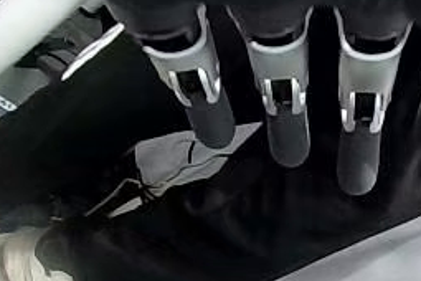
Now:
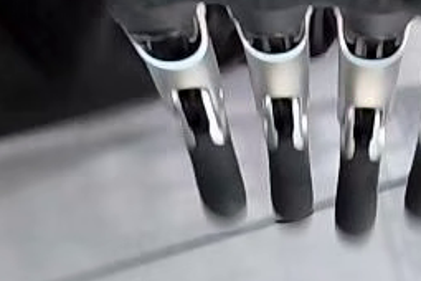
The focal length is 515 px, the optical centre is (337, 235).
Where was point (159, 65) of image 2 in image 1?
on the gripper
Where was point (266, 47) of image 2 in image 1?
on the gripper
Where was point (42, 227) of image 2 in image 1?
out of view
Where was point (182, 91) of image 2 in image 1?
on the gripper
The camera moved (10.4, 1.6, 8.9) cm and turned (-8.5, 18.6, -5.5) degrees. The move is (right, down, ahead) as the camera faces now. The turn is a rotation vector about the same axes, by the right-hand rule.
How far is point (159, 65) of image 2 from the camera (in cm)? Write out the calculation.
Same point in image 1: it moves with the camera, so can't triangulate
Depth by eye ≈ 11.7 cm
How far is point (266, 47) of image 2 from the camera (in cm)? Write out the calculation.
Same point in image 1: it moves with the camera, so can't triangulate
Depth by eye ≈ 12.5 cm
